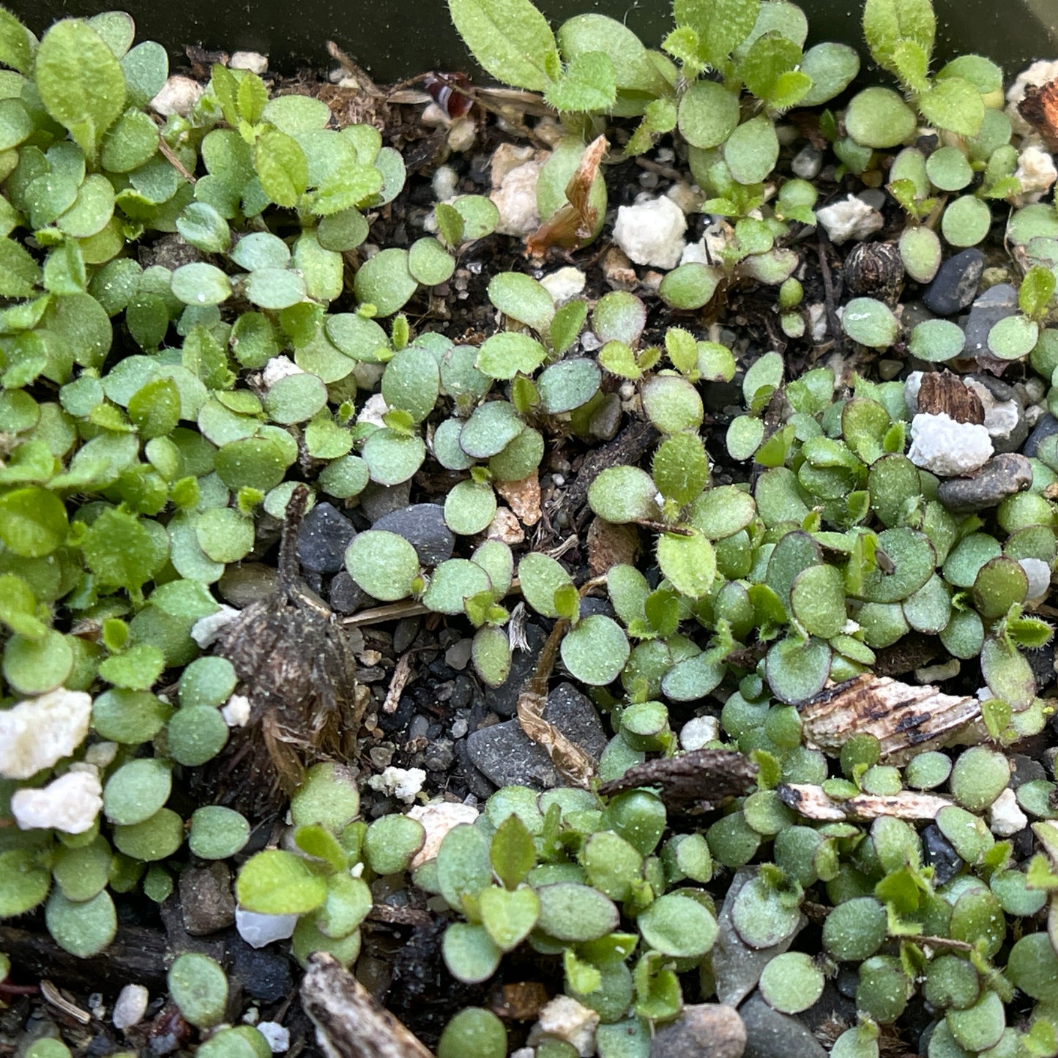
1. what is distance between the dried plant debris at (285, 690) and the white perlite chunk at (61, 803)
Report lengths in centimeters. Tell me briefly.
Close to 2.3 cm.
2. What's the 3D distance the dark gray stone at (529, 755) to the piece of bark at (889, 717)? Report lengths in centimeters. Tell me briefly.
~3.7 cm
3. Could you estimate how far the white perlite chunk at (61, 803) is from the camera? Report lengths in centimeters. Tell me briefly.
14.3 cm, roughly.
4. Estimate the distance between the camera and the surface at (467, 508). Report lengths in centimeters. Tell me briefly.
16.7 cm or so.
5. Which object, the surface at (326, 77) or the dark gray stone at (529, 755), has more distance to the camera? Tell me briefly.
Probably the surface at (326, 77).
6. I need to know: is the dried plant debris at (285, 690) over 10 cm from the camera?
yes
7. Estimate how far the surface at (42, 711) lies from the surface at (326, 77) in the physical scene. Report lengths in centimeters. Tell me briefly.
I'd say 8.6 cm.
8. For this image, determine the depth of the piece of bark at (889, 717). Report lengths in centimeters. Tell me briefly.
I'd estimate 15.8 cm.
